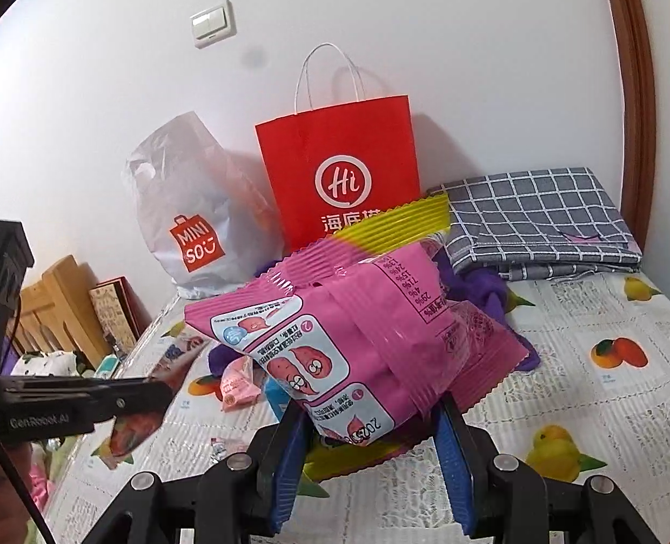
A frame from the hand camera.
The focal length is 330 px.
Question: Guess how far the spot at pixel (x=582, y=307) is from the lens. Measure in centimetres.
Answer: Approximately 35.2 centimetres

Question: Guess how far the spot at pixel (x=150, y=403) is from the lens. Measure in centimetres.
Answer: Approximately 16.9 centimetres

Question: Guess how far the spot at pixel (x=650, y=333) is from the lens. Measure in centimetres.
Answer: Approximately 27.1 centimetres

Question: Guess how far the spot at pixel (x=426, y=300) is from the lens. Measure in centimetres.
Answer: Approximately 9.2 centimetres

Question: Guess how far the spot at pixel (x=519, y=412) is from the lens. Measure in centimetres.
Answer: Approximately 25.3 centimetres

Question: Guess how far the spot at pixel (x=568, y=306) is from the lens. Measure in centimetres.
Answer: Approximately 36.0 centimetres

